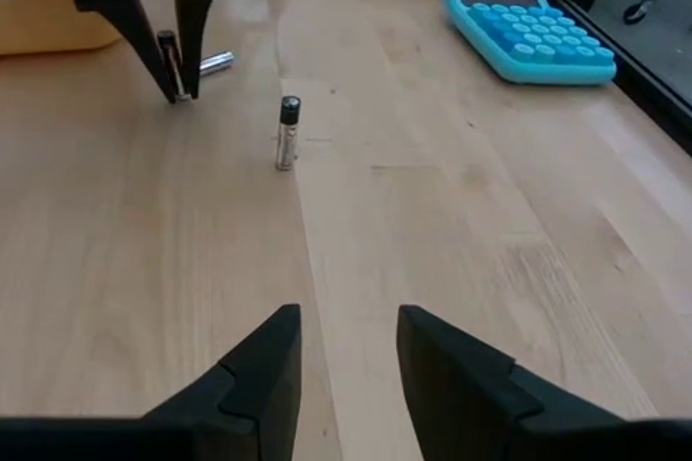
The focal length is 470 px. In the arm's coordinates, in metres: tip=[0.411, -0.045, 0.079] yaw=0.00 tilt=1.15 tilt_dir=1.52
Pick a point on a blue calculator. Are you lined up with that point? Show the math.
Blue calculator: at (530, 42)
Where the gripper would land, going straight down: (313, 453)
Offset right in the image ≈ 0.175 m
Offset up in the image ≈ 0.314 m
Image right, in the arm's axes = (cos(yaw), sin(yaw)) = (cos(0.00), sin(0.00)) = (1.000, 0.000)
Image up, in the arm's axes = (-sin(yaw), cos(yaw)) = (0.000, 1.000)
Move = offset right * image right + offset up * image up = 0.175 * (1.000, 0.000) + 0.314 * (0.000, 1.000) = (0.175, 0.314) m
New position = tip + move = (0.411, -0.045) + (0.175, 0.314) = (0.586, 0.269) m
Distance to move = sqrt(0.175^2 + 0.314^2) = 0.359 m
Lined up (within 0.02 m)? 0.359 >= 0.02, so no
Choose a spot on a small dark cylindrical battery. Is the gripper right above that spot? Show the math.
Small dark cylindrical battery: at (292, 102)
Where the gripper would land, going straight down: (313, 453)
Offset right in the image ≈ -0.016 m
Offset up in the image ≈ 0.158 m
Image right, in the arm's axes = (cos(yaw), sin(yaw)) = (cos(0.00), sin(0.00)) = (1.000, 0.000)
Image up, in the arm's axes = (-sin(yaw), cos(yaw)) = (0.000, 1.000)
Move = offset right * image right + offset up * image up = -0.016 * (1.000, 0.000) + 0.158 * (0.000, 1.000) = (-0.016, 0.158) m
New position = tip + move = (0.411, -0.045) + (-0.016, 0.158) = (0.395, 0.113) m
Distance to move = sqrt((-0.016)^2 + 0.158^2) = 0.159 m
Lined up (within 0.02 m)? 0.159 >= 0.02, so no
